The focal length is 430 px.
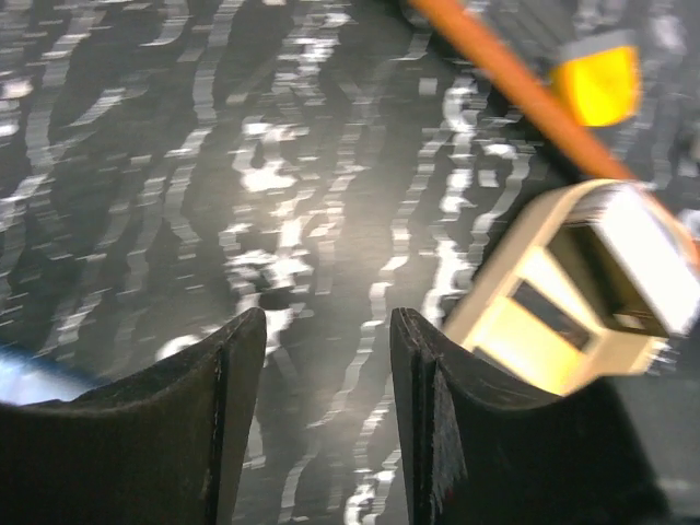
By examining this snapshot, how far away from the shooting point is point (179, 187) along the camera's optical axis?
24.1 centimetres

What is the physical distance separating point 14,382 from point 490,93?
12.52 inches

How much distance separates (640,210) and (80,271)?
309 mm

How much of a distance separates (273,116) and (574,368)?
25.1 cm

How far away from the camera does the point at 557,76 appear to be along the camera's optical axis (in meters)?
0.268

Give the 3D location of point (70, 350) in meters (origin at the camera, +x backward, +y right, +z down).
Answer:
(-0.234, -0.154, 0.046)

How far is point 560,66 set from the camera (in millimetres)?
265

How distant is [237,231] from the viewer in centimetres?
24.8

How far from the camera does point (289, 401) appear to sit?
0.846ft

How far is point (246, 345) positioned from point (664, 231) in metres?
0.240

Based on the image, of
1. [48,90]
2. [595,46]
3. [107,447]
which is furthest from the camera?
[595,46]

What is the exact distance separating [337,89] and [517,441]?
0.794 ft

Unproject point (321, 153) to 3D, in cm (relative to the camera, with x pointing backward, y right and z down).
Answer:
(-25.5, -1.8, -6.7)

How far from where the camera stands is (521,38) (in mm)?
274

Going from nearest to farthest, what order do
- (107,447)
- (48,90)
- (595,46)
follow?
(107,447) < (48,90) < (595,46)

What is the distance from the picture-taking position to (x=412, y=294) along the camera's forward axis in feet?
0.882

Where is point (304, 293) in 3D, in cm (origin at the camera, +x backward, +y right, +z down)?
(-25.7, -2.7, 1.6)

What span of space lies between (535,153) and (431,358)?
0.231 m

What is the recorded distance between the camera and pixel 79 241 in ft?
0.763

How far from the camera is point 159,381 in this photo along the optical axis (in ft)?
0.244

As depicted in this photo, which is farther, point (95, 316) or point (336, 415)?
point (336, 415)

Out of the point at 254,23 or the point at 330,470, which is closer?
the point at 254,23
